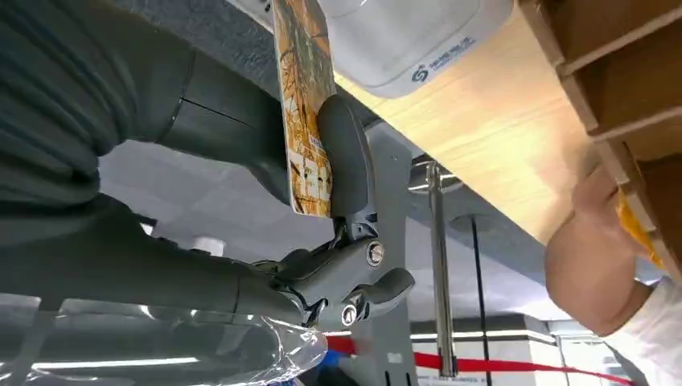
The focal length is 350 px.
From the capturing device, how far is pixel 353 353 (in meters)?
1.10

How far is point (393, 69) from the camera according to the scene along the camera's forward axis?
0.627ft

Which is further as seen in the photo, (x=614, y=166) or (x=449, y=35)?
(x=449, y=35)

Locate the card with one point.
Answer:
(304, 104)

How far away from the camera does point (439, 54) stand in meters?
0.18

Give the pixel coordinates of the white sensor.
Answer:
[401,36]

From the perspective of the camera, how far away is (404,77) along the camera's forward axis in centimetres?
19.5

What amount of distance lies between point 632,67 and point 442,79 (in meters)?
0.13

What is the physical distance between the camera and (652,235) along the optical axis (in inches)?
5.10

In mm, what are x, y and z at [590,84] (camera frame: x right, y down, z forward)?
(87, -39, 121)

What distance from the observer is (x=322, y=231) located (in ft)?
8.77

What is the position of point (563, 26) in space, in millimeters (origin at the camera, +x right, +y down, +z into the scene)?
(72, -54, 111)

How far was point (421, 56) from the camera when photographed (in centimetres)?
18.5

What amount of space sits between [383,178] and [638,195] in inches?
50.62

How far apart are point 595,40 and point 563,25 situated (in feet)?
0.05

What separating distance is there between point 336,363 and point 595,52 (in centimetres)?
118.6

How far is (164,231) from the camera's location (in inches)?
112.26
